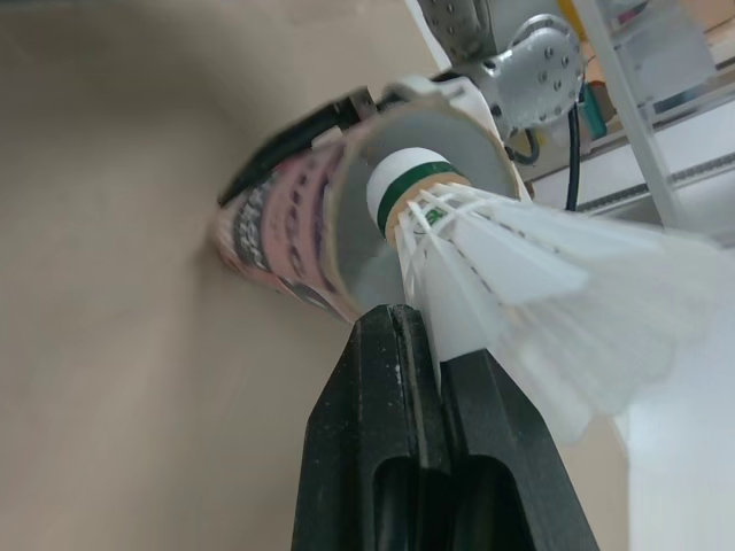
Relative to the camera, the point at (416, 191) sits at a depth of 10.9 cm.
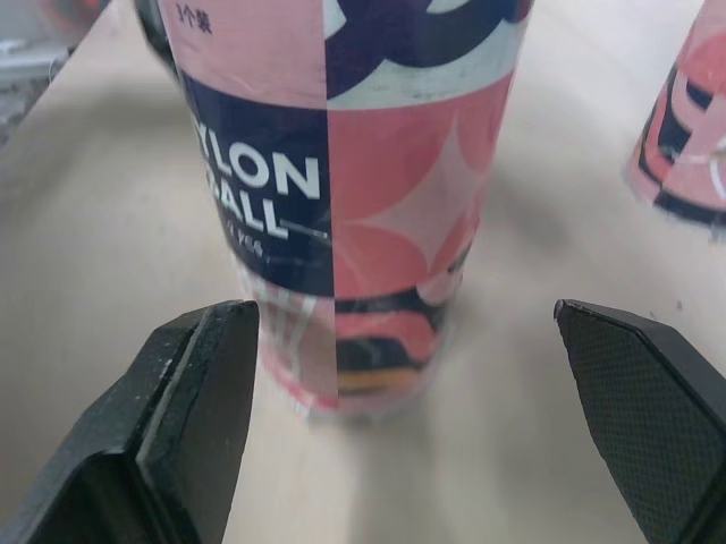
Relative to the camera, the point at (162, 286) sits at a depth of 16.0 cm.
